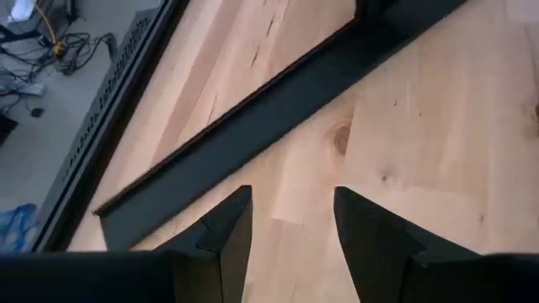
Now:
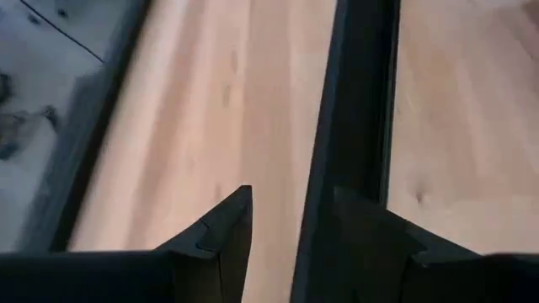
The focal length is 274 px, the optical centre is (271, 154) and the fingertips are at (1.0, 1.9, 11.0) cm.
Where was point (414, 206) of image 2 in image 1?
[378, 185]
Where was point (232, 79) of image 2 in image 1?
[263, 40]
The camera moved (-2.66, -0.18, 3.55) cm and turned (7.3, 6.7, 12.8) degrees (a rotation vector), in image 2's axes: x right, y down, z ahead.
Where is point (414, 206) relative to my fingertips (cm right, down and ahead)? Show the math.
Same point in image 1: (378, 185)
Lens distortion: small
Corrected for the turn = (378, 185) rotated by (-7.3, -6.7, -12.8) degrees = (352, 198)
Disparity in x = 352 − 414 = -62 px
Pixels from centre = 352 − 271 = 81 px
Depth = (focal length × move right − pixels from centre × move ahead) / disparity = (274 × (-2.66) − 81 × 3.55) / (-62) = (-728.84 − 287.55) / (-62) = -1016.39 / (-62) = 16.4 cm
Right of the camera = (x − centre x) × depth / focal length = (414 − 271) × 16.4 / 274 = 8.6 cm
Down from the camera = (y − centre y) × depth / focal length = (206 − 154) × 16.4 / 274 = 3.1 cm
Offset = (right, down, depth) − fingertips = (8.6, 3.1, 16.4) − (1.0, 1.9, 11.0) = (7.6, 1.2, 5.4) cm
Between the fingers? no
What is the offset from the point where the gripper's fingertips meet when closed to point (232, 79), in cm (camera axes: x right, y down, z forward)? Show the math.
Same point in image 1: (263, 40)
Lens distortion: small
Corrected for the turn = (263, 40) rotated by (-7.3, -6.7, -12.8) degrees = (211, 85)
Disparity in x = 211 − 232 = -21 px
Pixels from centre = 211 − 271 = -60 px
Depth = (focal length × move right − pixels from centre × move ahead) / disparity = (274 × (-2.66) − (-60) × 3.55) / (-21) = (-728.84 − (-213)) / (-21) = -515.84 / (-21) = 24.6 cm
Right of the camera = (x − centre x) × depth / focal length = (232 − 271) × 24.6 / 274 = -3.5 cm
Down from the camera = (y − centre y) × depth / focal length = (79 − 154) × 24.6 / 274 = -6.7 cm
Offset = (right, down, depth) − fingertips = (-3.5, -6.7, 24.6) − (1.0, 1.9, 11.0) = (-4.5, -8.6, 13.6) cm
Between the fingers? no
